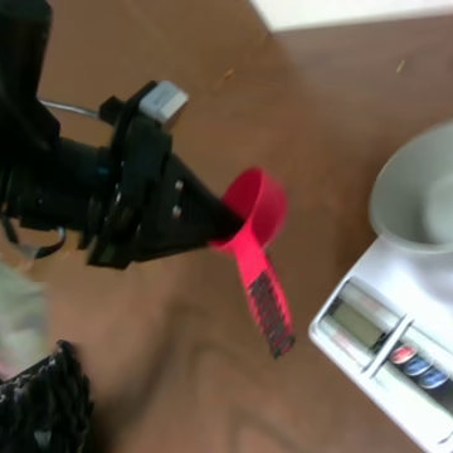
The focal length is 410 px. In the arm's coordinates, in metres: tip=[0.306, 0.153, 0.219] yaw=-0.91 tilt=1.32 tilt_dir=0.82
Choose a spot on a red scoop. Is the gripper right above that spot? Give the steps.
Red scoop: pixel (254, 196)
Spot straight below the gripper: below the image
Offset right in the image ~ -0.058 m
Offset up in the image ~ 0.177 m
Image right, in the arm's axes = (cos(yaw), sin(yaw)) = (cos(-0.91), sin(-0.91)) = (0.614, -0.790)
Image up, in the arm's axes = (-sin(yaw), cos(yaw)) = (0.790, 0.614)
Move = offset right * image right + offset up * image up = -0.058 * (0.614, -0.790) + 0.177 * (0.790, 0.614) = (0.104, 0.154) m
New position = tip + move = (0.306, 0.153) + (0.104, 0.154) = (0.410, 0.307) m
Length of the move = sqrt(0.104**2 + 0.154**2) = 0.186 m
Lined up (within 0.02 m)? 0.186 >= 0.02, so no
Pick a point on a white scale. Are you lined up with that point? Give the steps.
White scale: pixel (399, 327)
Spot straight below the gripper: below the image
Offset right in the image ~ -0.015 m
Offset up in the image ~ 0.133 m
Image right, in the arm's axes = (cos(yaw), sin(yaw)) = (cos(-0.91), sin(-0.91)) = (0.614, -0.790)
Image up, in the arm's axes = (-sin(yaw), cos(yaw)) = (0.790, 0.614)
Move = offset right * image right + offset up * image up = -0.015 * (0.614, -0.790) + 0.133 * (0.790, 0.614) = (0.096, 0.094) m
New position = tip + move = (0.306, 0.153) + (0.096, 0.094) = (0.402, 0.247) m
Length of the move = sqrt(0.096**2 + 0.094**2) = 0.134 m
Lined up (within 0.02 m)? 0.134 >= 0.02, so no
